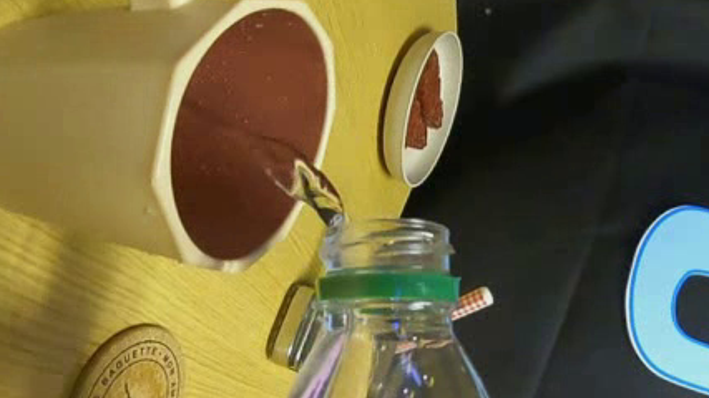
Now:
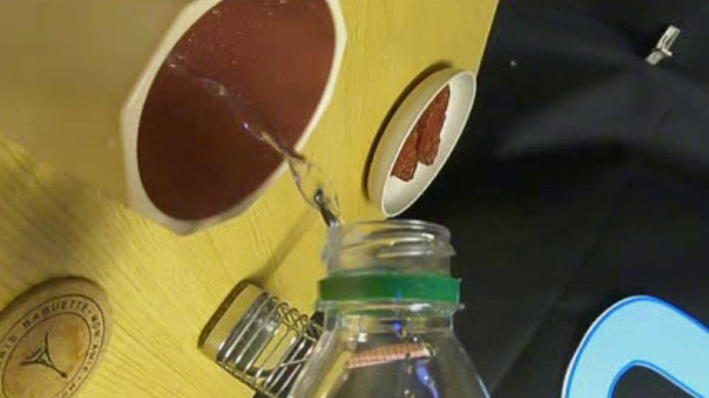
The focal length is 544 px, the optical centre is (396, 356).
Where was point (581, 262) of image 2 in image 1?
[611, 187]
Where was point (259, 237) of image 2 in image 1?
[300, 243]
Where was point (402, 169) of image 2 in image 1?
[415, 138]
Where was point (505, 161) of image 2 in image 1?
[510, 104]
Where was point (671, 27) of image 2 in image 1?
out of view
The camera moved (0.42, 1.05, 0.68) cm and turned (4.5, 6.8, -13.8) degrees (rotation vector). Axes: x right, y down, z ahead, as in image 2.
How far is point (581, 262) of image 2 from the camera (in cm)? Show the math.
Match in image 1: (611, 187)
Lens distortion: too large to triangulate
Estimated depth ≈ 75.3 cm
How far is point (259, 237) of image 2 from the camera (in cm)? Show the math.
Match in image 1: (300, 243)
Lens distortion: too large to triangulate
Estimated depth ≈ 41.2 cm
